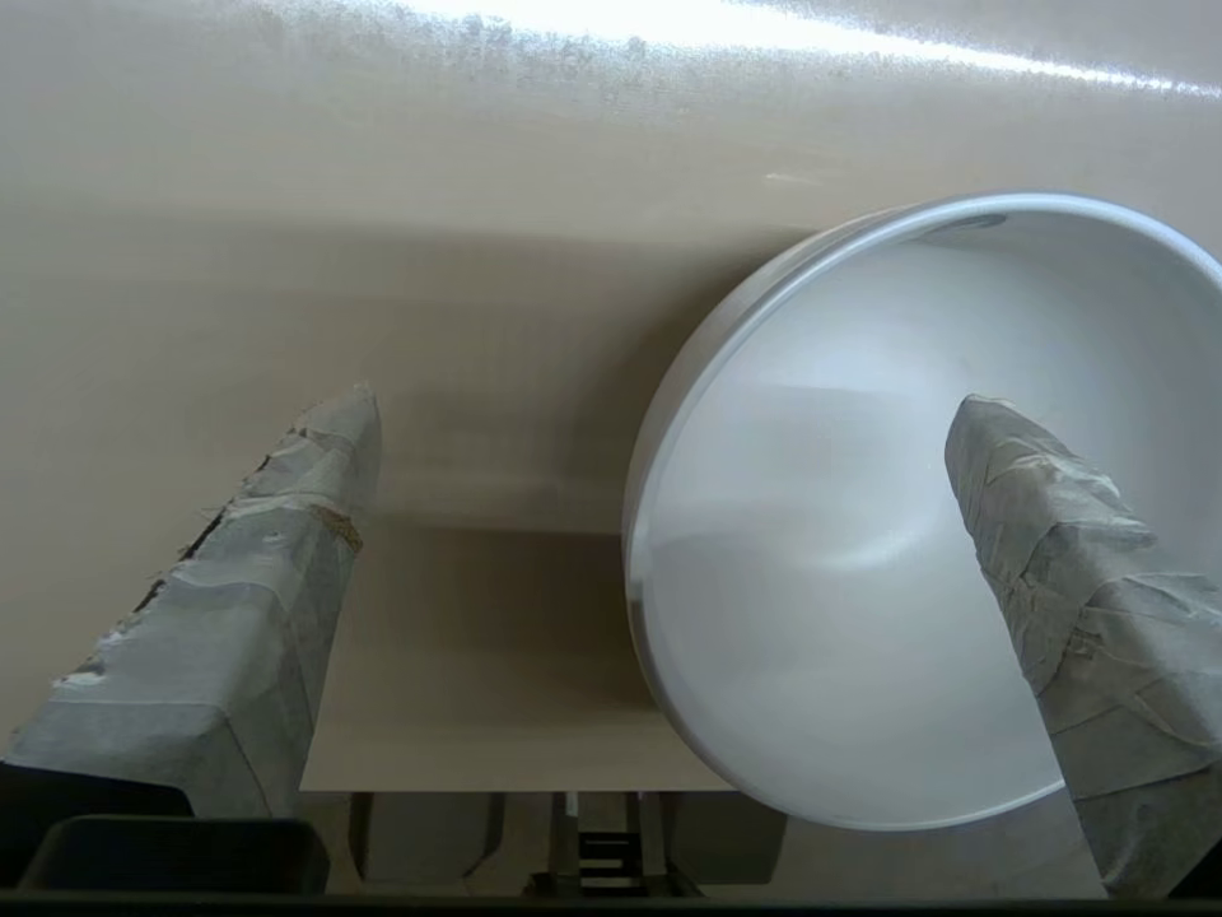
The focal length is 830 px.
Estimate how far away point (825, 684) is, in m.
0.174
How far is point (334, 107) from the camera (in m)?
0.169
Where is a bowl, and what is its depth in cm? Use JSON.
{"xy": [1104, 348], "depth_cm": 16.5}
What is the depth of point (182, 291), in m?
0.176
